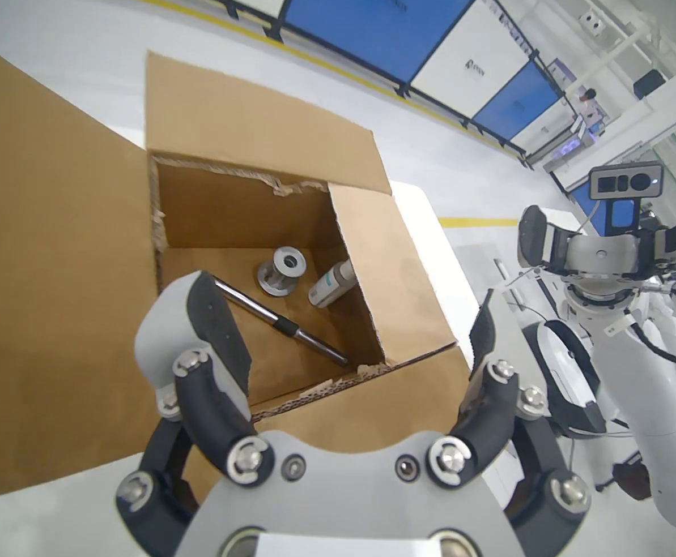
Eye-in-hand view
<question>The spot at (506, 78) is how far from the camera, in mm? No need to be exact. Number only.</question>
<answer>2978</answer>
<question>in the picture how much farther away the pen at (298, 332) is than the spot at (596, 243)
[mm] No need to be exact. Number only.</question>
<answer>149</answer>
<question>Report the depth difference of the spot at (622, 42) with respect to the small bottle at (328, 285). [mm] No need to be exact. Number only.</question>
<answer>2929</answer>
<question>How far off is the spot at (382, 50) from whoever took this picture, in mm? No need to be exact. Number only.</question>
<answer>2317</answer>
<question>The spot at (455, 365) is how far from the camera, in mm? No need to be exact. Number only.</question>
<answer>310</answer>
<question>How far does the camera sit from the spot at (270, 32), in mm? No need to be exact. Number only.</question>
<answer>1923</answer>
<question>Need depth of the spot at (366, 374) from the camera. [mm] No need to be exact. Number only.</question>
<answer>254</answer>
